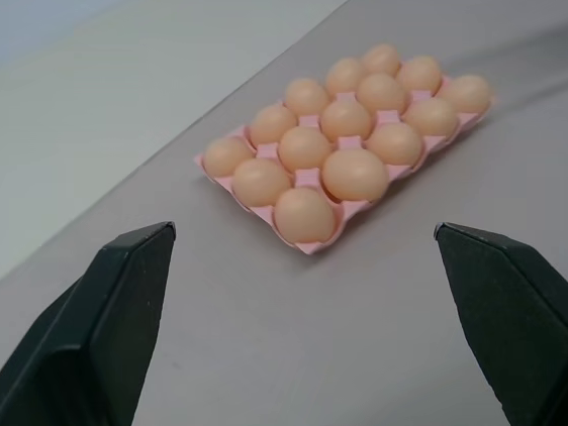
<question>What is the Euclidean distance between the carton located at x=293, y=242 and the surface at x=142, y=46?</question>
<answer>41.0cm</answer>
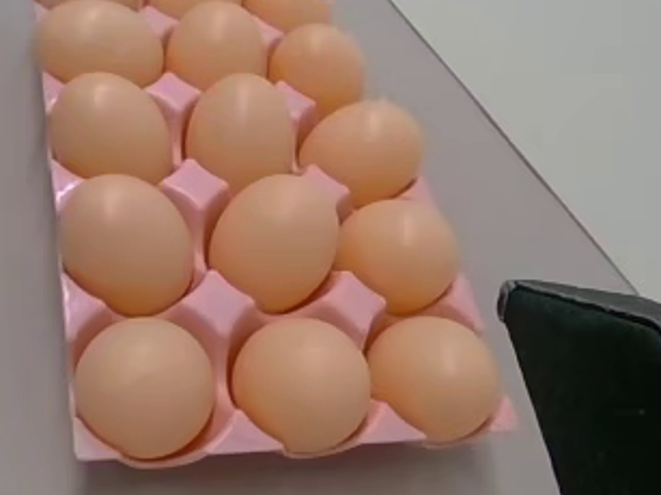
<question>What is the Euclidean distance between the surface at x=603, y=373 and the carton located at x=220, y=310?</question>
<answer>17.7cm</answer>
